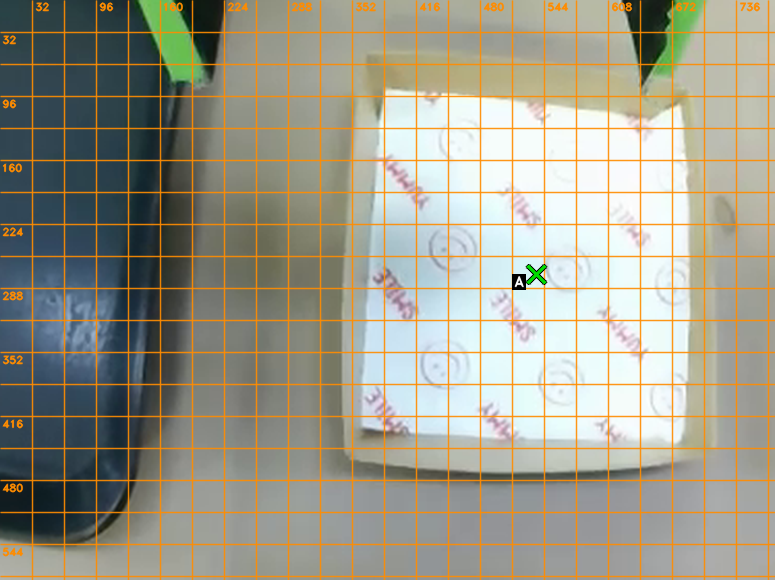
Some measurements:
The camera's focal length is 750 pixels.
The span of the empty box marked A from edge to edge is 14 cm.
